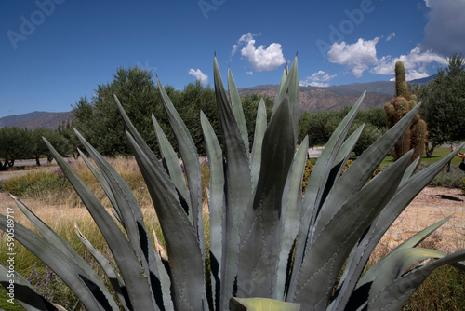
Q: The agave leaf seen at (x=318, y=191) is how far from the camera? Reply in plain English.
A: 1.66 meters, roughly.
